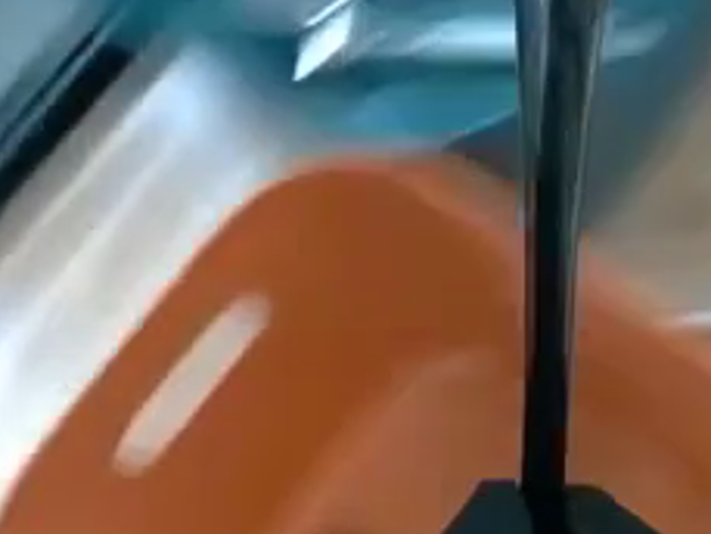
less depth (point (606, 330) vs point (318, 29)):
Point (606, 330).
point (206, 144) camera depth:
0.475 m.
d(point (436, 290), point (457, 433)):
0.057 m.
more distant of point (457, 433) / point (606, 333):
Point (457, 433).
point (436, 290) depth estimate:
0.351 m.
